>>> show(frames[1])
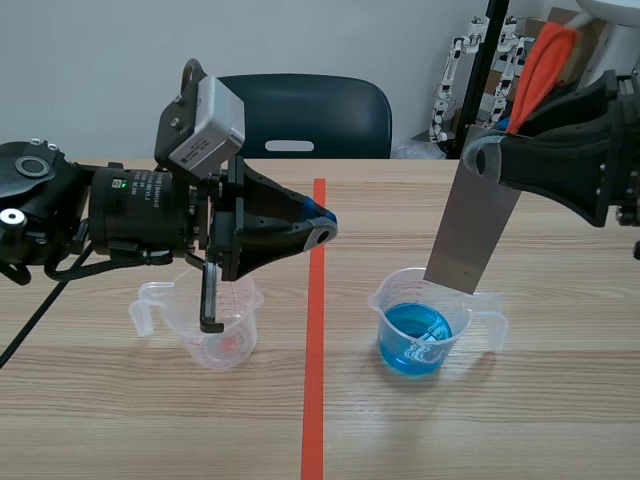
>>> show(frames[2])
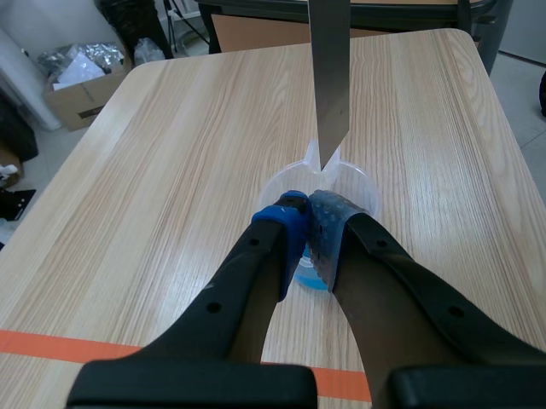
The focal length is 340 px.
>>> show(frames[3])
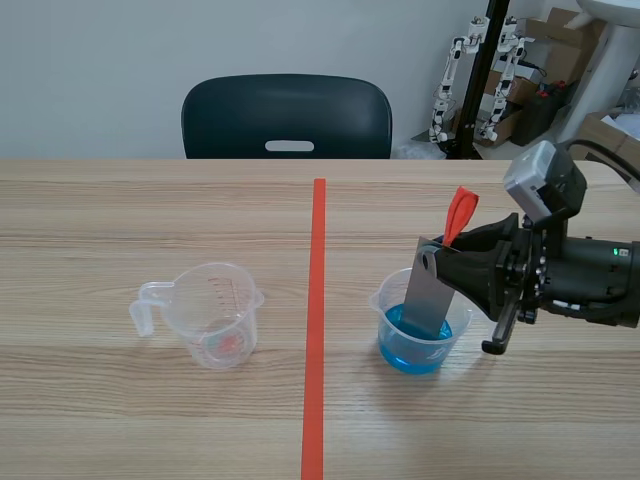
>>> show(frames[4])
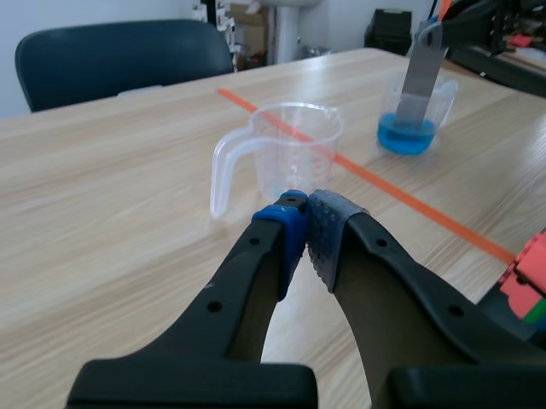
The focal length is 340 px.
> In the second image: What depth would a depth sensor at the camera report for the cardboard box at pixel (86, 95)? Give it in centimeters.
approx. 189.4 centimeters
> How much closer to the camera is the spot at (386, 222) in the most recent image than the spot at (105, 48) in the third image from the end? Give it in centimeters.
163.0 centimeters
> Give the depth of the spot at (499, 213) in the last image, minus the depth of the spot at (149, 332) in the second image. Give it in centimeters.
7.0 centimeters
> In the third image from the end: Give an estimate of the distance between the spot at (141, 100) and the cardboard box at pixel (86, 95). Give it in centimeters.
approx. 163.1 centimeters
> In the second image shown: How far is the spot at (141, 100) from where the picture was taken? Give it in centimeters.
approx. 58.0 centimeters
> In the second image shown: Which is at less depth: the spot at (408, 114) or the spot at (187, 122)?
the spot at (408, 114)
